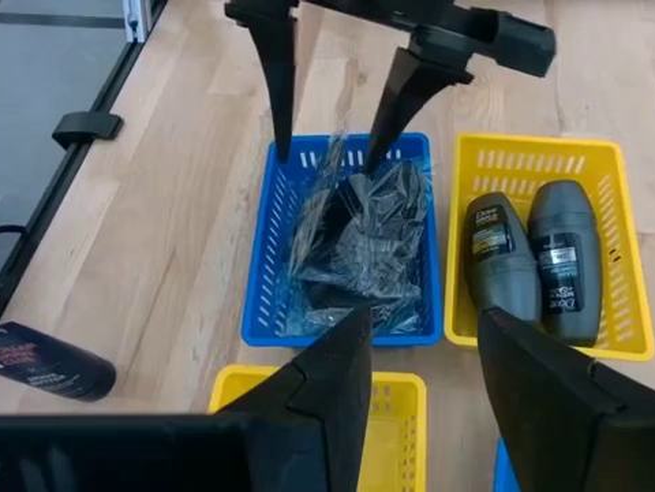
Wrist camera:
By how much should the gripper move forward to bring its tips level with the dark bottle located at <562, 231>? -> 17.9 cm
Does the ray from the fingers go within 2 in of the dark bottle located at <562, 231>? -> nope
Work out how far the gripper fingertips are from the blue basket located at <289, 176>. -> 24.7 cm
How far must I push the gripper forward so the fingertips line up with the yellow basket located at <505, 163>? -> 22.8 cm
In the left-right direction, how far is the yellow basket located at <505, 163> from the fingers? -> 7.8 cm right
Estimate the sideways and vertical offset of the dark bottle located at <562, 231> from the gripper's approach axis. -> 10.7 cm right / 3.5 cm down
